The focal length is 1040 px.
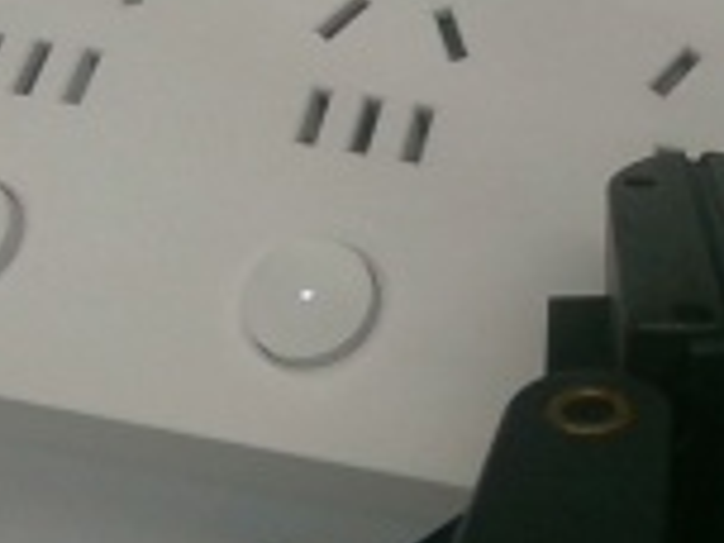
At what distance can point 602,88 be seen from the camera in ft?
0.396

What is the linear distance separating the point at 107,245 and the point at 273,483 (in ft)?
0.114

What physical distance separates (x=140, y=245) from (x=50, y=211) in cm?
1.2

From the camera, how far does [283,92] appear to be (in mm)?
127

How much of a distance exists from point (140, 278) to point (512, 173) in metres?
0.043

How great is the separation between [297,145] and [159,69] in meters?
0.021

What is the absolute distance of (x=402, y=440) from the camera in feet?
0.363

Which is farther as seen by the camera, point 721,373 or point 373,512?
point 373,512

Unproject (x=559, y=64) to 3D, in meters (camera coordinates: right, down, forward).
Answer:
(0.024, -0.025, 0.123)

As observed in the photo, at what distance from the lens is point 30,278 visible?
12.4 cm

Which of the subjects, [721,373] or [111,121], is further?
[111,121]

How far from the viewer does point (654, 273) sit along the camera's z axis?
77 mm

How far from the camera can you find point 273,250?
4.70 inches

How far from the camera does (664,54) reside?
0.121m

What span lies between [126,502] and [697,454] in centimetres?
9.2

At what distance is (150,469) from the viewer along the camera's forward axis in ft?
0.480

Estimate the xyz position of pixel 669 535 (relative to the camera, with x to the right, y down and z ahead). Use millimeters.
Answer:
(19, 16, 62)

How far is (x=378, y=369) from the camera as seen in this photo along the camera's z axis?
4.48 inches

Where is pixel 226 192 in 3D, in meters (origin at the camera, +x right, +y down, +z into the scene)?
(-0.015, -0.009, 0.124)
